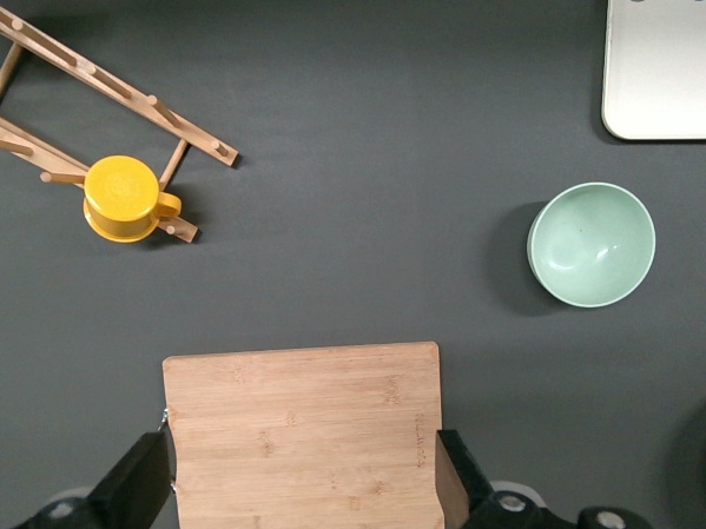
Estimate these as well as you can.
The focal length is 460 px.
Relative to the end effector, the wooden cutting board @ [301, 444] falls on the left.
The forward offset of the wooden cutting board @ [301, 444] from the gripper's fingertips along the tool axis is 37.5 cm.
